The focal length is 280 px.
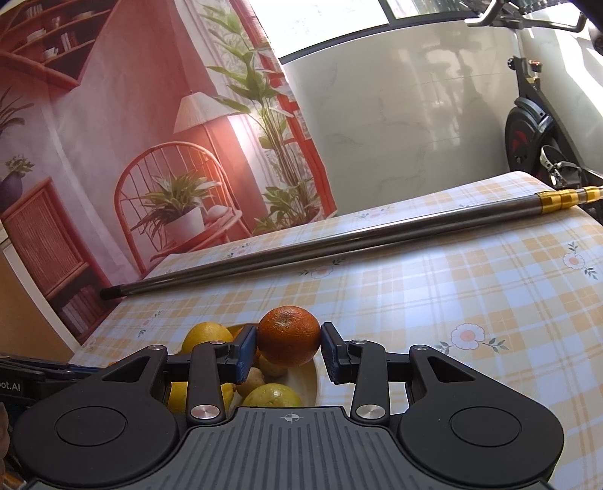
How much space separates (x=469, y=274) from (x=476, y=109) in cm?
130.9

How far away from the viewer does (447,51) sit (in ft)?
2.934

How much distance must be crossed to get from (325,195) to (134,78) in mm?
970

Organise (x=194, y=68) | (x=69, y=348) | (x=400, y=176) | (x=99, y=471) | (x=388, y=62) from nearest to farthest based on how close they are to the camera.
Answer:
(x=99, y=471) < (x=69, y=348) < (x=194, y=68) < (x=388, y=62) < (x=400, y=176)

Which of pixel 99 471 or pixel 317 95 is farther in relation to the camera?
pixel 317 95

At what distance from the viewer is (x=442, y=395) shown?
0.059m

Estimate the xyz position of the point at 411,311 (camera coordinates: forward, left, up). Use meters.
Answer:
(0.255, -0.120, -0.046)

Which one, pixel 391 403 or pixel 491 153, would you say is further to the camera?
pixel 491 153

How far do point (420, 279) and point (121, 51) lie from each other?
41.92 inches

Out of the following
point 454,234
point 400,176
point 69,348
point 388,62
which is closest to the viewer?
point 454,234

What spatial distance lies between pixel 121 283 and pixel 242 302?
586mm

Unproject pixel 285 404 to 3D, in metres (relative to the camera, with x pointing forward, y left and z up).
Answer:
(0.175, 0.002, -0.095)

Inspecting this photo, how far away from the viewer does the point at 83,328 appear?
2.234ft

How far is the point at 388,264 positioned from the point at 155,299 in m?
0.442

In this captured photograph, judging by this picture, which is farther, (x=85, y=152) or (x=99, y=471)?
(x=85, y=152)

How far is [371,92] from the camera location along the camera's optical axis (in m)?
1.131

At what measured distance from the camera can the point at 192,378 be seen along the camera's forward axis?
2.84 inches

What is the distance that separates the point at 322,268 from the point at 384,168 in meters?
1.137

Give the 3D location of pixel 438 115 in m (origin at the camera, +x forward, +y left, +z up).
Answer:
(1.096, -0.733, 0.729)

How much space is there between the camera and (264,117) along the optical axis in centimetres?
103.1

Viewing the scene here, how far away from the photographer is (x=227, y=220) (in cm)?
98.9

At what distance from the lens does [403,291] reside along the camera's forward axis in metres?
0.282

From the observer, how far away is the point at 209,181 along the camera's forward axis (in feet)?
3.030
